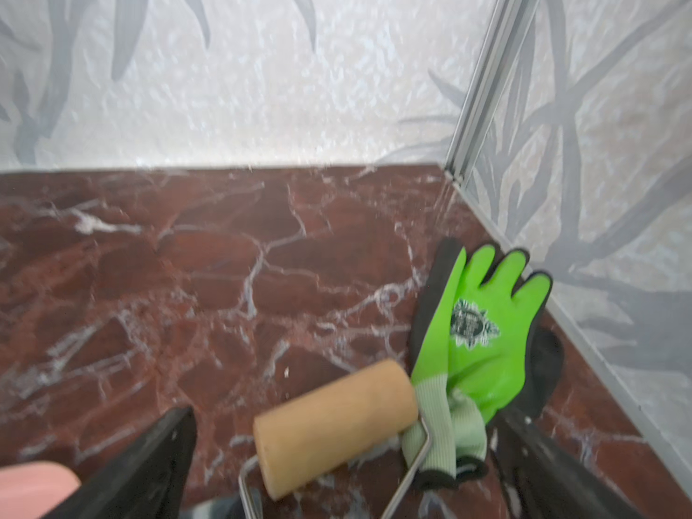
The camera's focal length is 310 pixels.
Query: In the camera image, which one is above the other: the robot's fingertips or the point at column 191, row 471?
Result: the robot's fingertips
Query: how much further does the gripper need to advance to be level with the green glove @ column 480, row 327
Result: approx. 0.139 m
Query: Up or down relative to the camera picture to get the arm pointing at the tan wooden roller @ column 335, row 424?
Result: down
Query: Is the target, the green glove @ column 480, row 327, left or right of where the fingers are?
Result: right
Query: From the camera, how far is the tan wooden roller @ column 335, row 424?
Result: approx. 0.178 m
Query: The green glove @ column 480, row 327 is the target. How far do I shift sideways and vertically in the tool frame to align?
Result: 0.113 m to the right, 0.085 m down
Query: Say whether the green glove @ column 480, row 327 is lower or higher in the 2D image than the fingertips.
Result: higher
